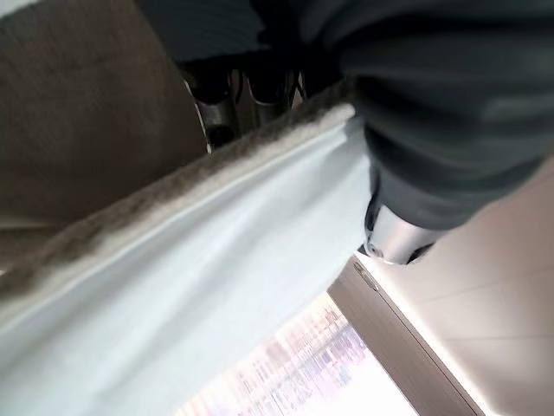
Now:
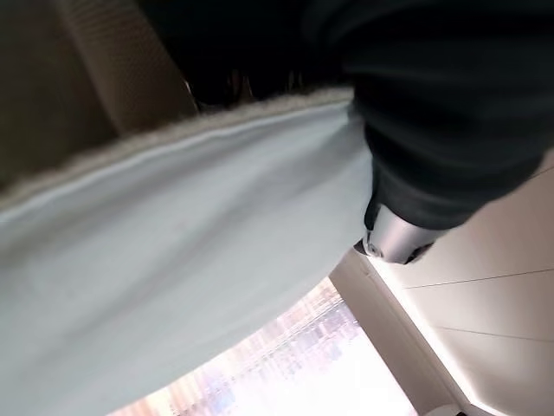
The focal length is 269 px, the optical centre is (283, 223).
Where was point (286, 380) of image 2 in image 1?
[297, 411]
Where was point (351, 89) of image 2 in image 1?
on the gripper
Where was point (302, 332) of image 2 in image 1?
[310, 358]
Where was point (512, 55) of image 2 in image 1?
on the gripper
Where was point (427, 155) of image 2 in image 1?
on the gripper
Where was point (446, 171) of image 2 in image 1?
on the gripper
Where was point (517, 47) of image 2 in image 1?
on the gripper
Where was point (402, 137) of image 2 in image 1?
on the gripper
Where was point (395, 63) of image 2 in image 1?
on the gripper
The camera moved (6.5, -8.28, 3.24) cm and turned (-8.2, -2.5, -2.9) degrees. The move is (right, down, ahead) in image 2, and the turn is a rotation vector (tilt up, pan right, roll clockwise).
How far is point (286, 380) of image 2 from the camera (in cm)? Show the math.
In image 1: (297, 411)
Lens distortion: small
With the camera's turn undone = (297, 411) rotated by (8.2, 2.5, 2.9) degrees = (299, 360)
Disparity in y = 360 - 380 = -20 px
Pixels from centre = 360 - 223 = 137 px
Depth = (focal length × move down - pixels from centre × move ahead) / disparity = (269 × (-8.28) - 137 × 3.24) / (-20) = (-2227.32 - 443.88) / (-20) = -2671.2 / (-20) = 133.6 cm
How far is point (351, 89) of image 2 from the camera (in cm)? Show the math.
In image 1: it moves with the camera, so can't triangulate
Estimated depth ≈ 8.4 cm
